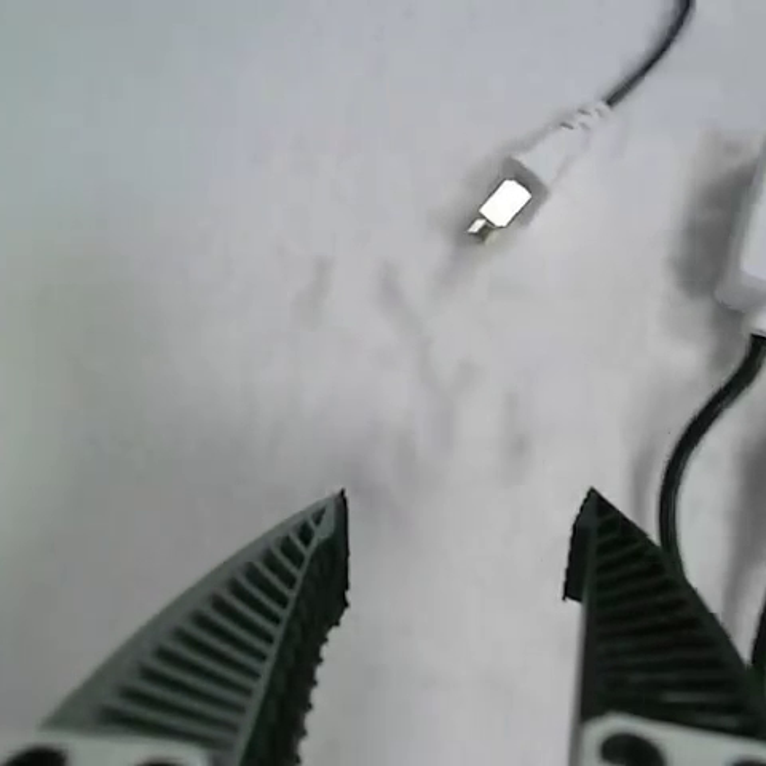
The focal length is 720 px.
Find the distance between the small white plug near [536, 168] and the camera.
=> 0.16 meters.
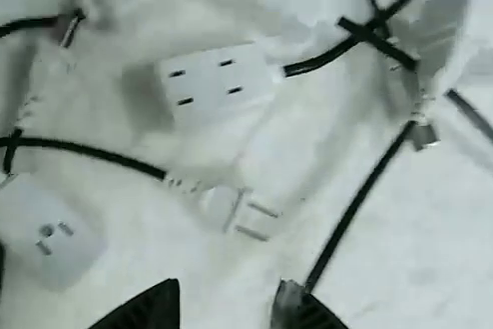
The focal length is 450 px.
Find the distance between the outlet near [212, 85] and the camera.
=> 0.19 meters.
